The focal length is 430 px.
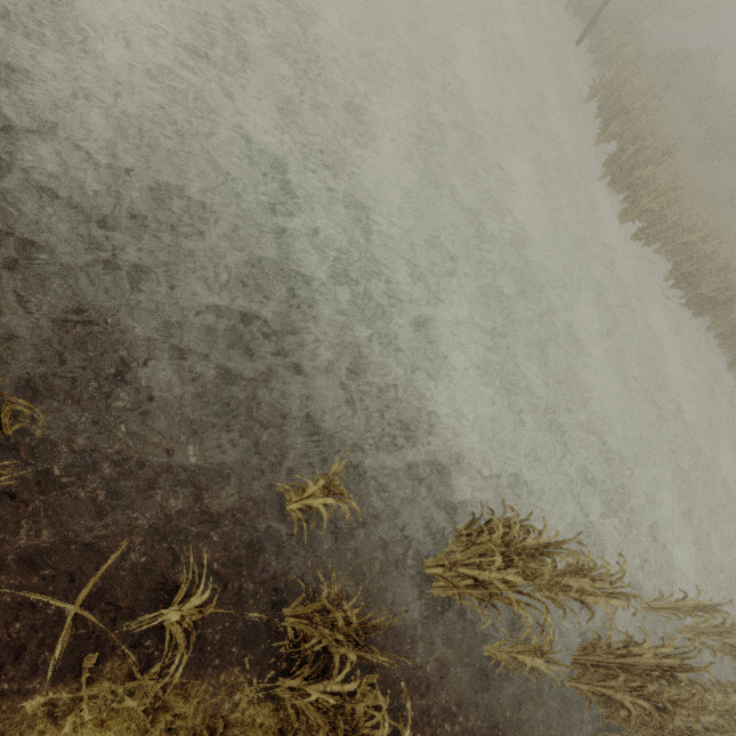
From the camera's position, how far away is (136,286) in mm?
5210

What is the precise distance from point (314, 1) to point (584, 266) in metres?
9.98

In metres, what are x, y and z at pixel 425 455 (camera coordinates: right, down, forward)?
(0.90, 1.38, 6.63)

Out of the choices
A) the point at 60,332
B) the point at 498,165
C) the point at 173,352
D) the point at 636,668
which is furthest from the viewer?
the point at 498,165

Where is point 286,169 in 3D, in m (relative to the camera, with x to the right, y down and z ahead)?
(-1.40, -3.42, 7.49)

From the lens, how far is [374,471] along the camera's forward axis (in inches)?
236

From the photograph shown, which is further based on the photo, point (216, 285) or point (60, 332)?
point (216, 285)

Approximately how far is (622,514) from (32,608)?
9949 millimetres

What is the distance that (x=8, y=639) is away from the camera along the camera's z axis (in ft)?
11.3

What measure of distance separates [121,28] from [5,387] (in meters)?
5.98

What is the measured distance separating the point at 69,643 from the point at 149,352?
2873 millimetres

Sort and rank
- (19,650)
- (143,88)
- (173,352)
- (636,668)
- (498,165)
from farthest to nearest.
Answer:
(498,165), (143,88), (636,668), (173,352), (19,650)

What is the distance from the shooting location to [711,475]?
1209cm

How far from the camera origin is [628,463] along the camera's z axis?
9937 mm

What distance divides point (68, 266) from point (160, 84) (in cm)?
368

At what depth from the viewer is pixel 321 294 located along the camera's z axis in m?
6.78

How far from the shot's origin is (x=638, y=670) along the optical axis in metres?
5.71

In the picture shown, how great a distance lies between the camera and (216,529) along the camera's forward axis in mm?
4587

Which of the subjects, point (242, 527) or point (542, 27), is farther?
point (542, 27)

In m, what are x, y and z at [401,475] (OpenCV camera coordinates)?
(0.49, 1.59, 6.22)

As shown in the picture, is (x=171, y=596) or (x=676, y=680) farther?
(x=676, y=680)

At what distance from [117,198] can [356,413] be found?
13.7ft

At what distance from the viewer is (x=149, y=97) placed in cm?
648
